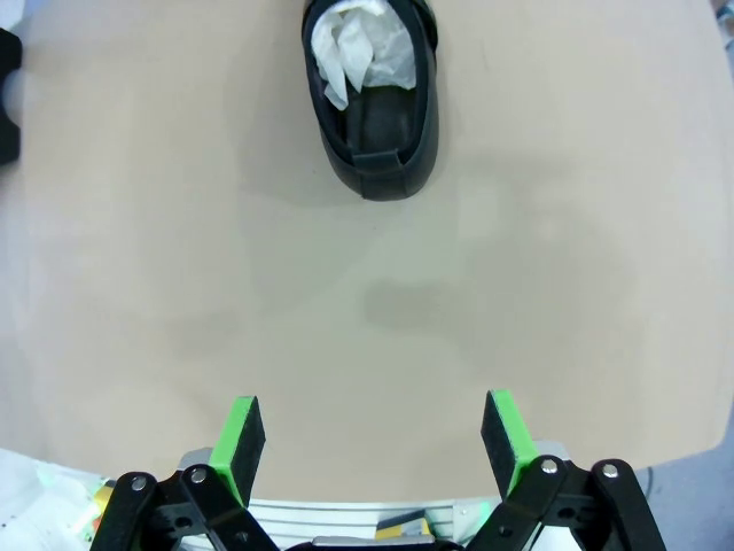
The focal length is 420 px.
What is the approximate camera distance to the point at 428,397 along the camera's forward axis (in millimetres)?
333

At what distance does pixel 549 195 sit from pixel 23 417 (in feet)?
2.228

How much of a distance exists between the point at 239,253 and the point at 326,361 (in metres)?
0.114

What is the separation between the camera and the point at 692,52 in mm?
246

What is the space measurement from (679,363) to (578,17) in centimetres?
31.2

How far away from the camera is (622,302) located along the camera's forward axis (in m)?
0.298

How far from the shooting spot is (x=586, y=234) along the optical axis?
293 millimetres

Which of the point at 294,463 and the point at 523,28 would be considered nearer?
the point at 523,28

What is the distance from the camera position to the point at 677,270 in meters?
0.286

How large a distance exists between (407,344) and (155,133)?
0.933 ft

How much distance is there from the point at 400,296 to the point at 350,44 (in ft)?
0.613

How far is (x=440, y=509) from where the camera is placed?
49.6 centimetres

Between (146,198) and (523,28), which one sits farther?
(146,198)

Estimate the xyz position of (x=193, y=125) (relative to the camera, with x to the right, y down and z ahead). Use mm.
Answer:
(-147, -134, 315)

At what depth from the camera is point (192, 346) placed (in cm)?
35.2

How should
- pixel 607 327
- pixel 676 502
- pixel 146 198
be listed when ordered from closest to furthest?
pixel 607 327
pixel 146 198
pixel 676 502

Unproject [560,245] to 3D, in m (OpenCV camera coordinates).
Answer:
(0.149, -0.030, 0.297)

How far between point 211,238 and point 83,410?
280 millimetres

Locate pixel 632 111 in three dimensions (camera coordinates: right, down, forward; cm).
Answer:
(21.4, -13.9, 26.8)

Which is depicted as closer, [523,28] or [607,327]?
[523,28]

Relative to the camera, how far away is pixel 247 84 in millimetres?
303

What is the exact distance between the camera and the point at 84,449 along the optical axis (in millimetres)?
404

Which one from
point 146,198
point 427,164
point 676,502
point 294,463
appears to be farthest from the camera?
point 676,502
